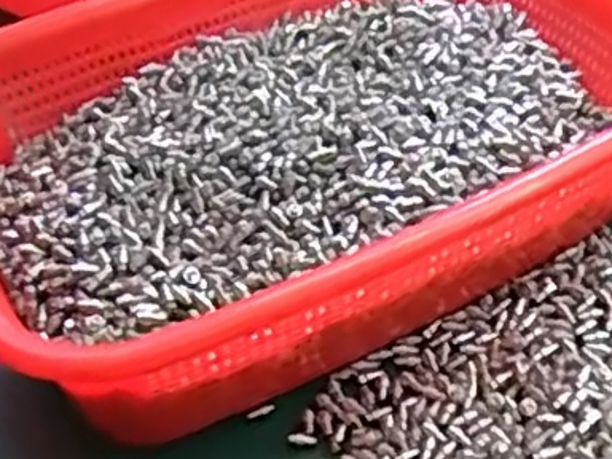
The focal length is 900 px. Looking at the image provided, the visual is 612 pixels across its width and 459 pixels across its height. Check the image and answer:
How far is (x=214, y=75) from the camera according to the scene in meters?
0.402

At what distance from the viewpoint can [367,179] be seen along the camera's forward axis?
350 mm

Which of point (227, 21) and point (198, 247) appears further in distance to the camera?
point (227, 21)

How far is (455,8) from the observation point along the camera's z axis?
433 mm

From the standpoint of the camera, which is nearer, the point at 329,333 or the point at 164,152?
the point at 329,333

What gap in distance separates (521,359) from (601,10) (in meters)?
0.227

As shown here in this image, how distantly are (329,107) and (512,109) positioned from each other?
0.077 meters

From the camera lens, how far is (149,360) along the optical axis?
255 mm

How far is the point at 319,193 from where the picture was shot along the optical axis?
0.351 metres

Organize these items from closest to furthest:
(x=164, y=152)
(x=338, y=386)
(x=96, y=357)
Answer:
1. (x=96, y=357)
2. (x=338, y=386)
3. (x=164, y=152)

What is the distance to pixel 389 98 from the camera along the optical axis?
386mm

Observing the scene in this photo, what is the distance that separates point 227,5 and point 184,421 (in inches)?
8.34

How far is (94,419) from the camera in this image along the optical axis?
11.62 inches

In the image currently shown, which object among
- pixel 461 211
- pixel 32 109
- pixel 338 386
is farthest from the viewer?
pixel 32 109

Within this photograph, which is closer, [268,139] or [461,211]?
[461,211]

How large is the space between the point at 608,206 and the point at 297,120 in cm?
13.1

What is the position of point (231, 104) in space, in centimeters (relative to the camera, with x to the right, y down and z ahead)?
(-3.1, -5.3, 38.6)

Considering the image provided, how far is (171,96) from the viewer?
0.392m

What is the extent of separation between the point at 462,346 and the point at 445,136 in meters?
0.086

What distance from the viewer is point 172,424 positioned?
30.6 cm

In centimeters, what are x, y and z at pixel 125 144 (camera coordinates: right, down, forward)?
(-7.3, -3.4, 36.9)

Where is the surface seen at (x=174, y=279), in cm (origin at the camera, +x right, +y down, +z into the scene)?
(-4.7, 1.8, 32.6)

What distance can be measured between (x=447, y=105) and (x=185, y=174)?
0.369 feet
